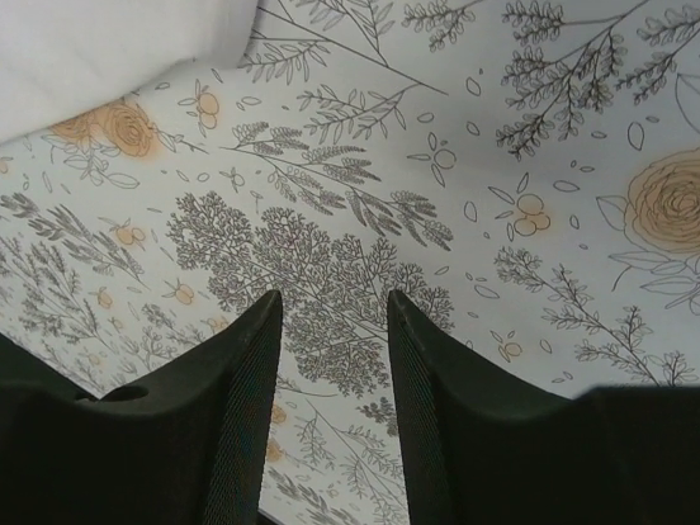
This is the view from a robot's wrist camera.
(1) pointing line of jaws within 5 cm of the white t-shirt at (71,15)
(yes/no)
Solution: no
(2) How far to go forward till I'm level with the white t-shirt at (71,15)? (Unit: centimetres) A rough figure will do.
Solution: 14 cm
